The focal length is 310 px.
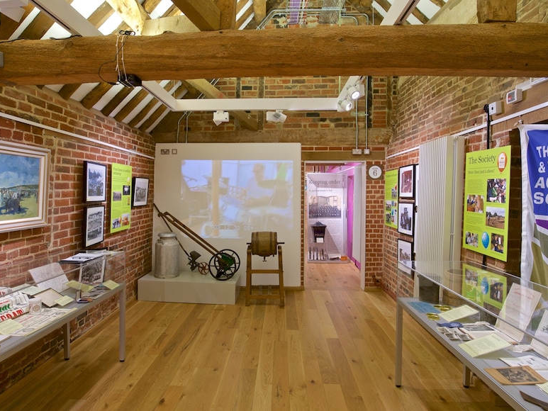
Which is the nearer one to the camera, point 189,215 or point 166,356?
point 166,356

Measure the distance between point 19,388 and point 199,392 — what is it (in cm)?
154

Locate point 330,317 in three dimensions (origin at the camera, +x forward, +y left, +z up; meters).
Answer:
(4.37, -0.78, -1.55)

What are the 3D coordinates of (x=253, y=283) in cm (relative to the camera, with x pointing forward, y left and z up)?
(547, 36, -136)

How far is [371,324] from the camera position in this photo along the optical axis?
164 inches

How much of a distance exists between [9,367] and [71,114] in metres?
2.51

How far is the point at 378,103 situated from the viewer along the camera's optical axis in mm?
5605

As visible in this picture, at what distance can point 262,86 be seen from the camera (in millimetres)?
5652

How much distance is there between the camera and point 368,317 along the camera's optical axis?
4432mm

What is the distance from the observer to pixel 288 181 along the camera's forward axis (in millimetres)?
5455

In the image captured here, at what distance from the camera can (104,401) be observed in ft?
8.20

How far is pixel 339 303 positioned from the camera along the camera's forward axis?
4952mm

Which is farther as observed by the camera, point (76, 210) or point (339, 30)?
point (76, 210)

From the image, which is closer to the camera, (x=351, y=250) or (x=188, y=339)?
(x=188, y=339)

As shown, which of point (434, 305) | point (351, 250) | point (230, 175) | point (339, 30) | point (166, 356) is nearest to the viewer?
point (339, 30)

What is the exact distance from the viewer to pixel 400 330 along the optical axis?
2.84 metres

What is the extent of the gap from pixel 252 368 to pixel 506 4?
352cm

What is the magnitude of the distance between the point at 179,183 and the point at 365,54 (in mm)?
4091

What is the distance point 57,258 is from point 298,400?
245 centimetres

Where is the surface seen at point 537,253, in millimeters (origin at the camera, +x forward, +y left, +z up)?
(2461, -1991, -362)

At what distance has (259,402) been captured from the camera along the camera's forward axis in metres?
2.56

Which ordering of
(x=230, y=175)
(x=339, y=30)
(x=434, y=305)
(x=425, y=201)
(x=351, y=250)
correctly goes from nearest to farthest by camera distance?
(x=339, y=30)
(x=434, y=305)
(x=425, y=201)
(x=230, y=175)
(x=351, y=250)

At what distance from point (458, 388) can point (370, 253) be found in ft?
9.87
